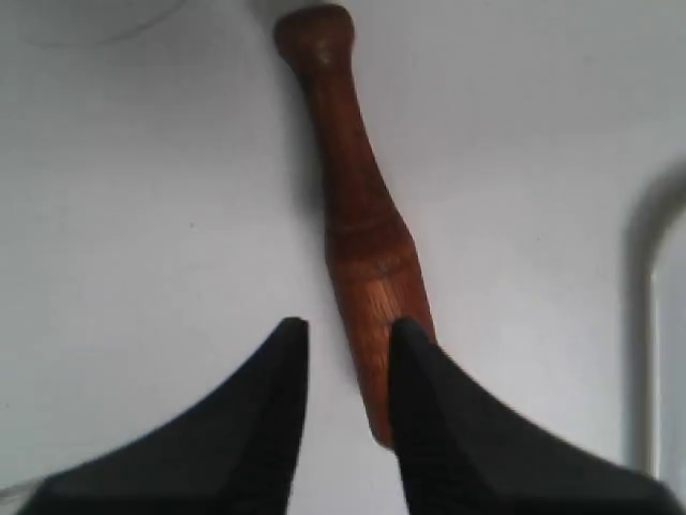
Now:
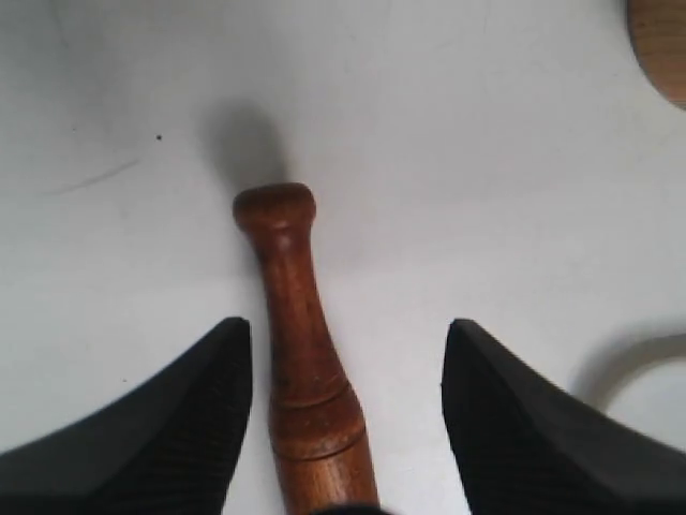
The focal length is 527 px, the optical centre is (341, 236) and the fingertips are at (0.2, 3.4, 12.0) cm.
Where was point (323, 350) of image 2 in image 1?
[370, 177]
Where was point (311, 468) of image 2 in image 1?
[367, 288]
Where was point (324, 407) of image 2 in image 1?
[375, 230]
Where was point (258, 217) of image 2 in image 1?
[298, 37]
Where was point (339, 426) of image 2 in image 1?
[391, 248]
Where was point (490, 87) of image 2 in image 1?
out of view
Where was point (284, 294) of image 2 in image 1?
[330, 121]
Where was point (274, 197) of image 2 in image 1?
[312, 15]
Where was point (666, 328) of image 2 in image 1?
out of view
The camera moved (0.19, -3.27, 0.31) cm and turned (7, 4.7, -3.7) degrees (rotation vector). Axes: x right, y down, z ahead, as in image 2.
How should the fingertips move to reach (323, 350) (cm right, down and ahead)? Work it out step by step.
Match in image 1: (370, 177)
Lens distortion: small
Without the rotation = (370, 177) rotated by (-7, -4.7, 3.7) degrees = (328, 242)
Parallax in y = 242 − 350 = -108 px
Pixels from centre = 242 − 236 = 6 px
Depth = (focal length × move down − pixels from centre × move ahead) ÷ parallax = (527 × (-3.27) − 6 × 0.31) ÷ (-108) = (-1723.29 − 1.86) ÷ (-108) = -1725.15 ÷ (-108) = 16.0 cm
Right of the camera = (x − centre x) × depth ÷ focal length = (323 − 341) × 16.0 ÷ 527 = -0.5 cm
Down from the camera = (y − centre y) × depth ÷ focal length = (350 − 236) × 16.0 ÷ 527 = 3.5 cm
Offset = (right, down, depth) − fingertips = (-0.5, 3.5, 16.0) − (0.2, 3.4, 12.0) = (-0.7, 0.1, 4.0) cm
Would the fingertips close on that exact spot? no
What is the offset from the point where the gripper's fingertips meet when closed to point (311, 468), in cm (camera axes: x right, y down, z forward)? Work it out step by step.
Match in image 1: (367, 288)
Lens distortion: small
Without the rotation = (367, 288) rotated by (-7, -4.7, 3.7) degrees = (318, 354)
Parallax in y = 354 − 468 = -114 px
Pixels from centre = 354 − 236 = 118 px
Depth = (focal length × move down − pixels from centre × move ahead) ÷ parallax = (527 × (-3.27) − 118 × 0.31) ÷ (-114) = (-1723.29 − 36.58) ÷ (-114) = -1759.87 ÷ (-114) = 15.4 cm
Right of the camera = (x − centre x) × depth ÷ focal length = (311 − 341) × 15.4 ÷ 527 = -0.9 cm
Down from the camera = (y − centre y) × depth ÷ focal length = (468 − 236) × 15.4 ÷ 527 = 6.8 cm
Offset = (right, down, depth) − fingertips = (-0.9, 6.8, 15.4) − (0.2, 3.4, 12.0) = (-1.1, 3.4, 3.4) cm
Would the fingertips close on that exact spot? no
